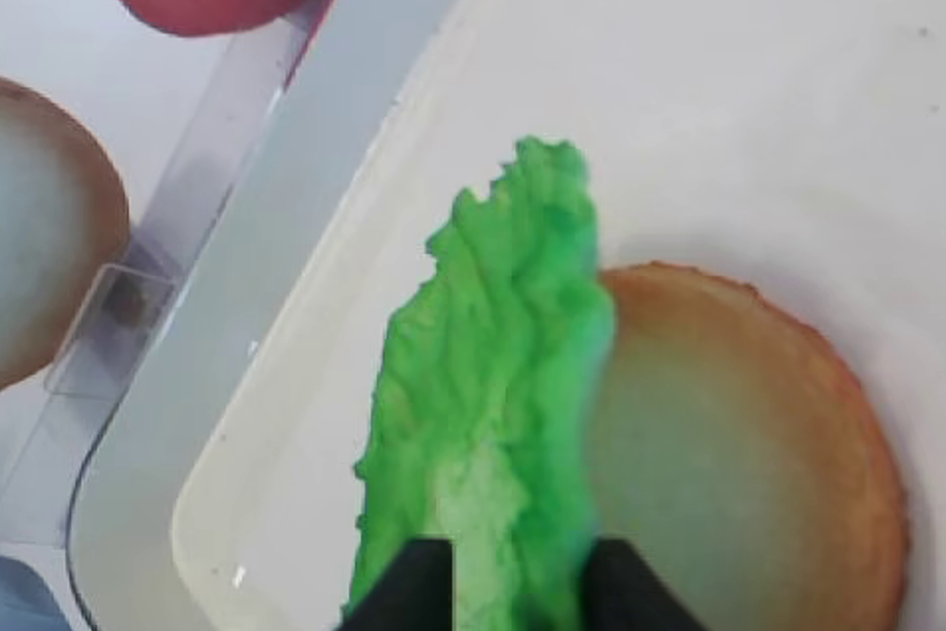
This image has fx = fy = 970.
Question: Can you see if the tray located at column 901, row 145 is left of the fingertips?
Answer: No

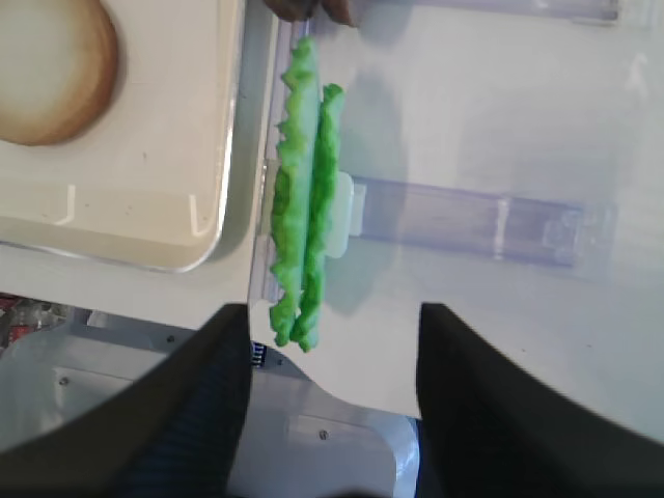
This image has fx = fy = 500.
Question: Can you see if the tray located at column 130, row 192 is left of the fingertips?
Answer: Yes

